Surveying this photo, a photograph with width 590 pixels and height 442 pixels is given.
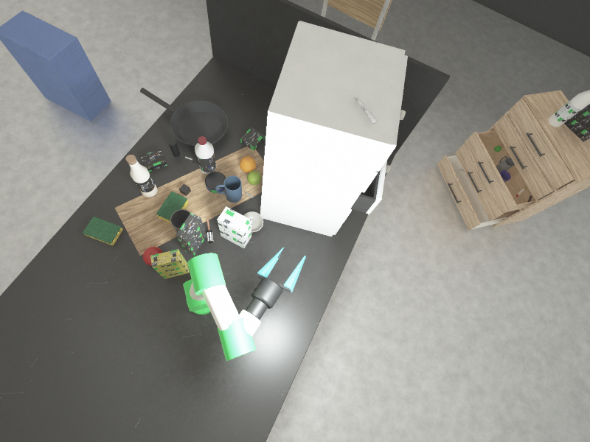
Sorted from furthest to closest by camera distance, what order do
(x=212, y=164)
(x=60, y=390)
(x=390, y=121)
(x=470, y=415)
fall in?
(x=470, y=415)
(x=212, y=164)
(x=60, y=390)
(x=390, y=121)

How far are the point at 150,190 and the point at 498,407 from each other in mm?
2208

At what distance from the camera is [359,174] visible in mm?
909

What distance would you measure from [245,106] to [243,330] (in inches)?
41.83

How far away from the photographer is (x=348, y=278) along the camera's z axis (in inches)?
83.53

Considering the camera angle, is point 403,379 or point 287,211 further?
point 403,379

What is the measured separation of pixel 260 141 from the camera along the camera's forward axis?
4.780 ft

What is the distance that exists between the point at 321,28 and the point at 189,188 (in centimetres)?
75.6

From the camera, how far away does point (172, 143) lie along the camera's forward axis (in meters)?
1.33

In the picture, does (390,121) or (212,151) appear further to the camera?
(212,151)

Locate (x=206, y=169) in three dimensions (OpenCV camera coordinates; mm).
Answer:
(-357, -208, 1352)

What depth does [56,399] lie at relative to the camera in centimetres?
102.6

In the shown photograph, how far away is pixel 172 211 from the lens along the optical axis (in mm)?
1262

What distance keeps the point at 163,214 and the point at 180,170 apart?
0.23 meters

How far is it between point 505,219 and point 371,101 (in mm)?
1945

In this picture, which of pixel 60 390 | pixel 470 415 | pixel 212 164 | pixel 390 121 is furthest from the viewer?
pixel 470 415

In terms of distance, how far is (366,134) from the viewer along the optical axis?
0.78m

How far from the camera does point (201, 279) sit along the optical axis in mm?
865

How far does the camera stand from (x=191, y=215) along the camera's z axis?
1.12 meters

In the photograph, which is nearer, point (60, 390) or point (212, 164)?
point (60, 390)

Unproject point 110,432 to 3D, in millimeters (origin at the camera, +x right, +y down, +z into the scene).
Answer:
(-558, 641, 1012)

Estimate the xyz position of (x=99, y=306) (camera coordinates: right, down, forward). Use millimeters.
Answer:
(-671, 292, 1142)

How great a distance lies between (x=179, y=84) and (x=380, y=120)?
86.63 inches
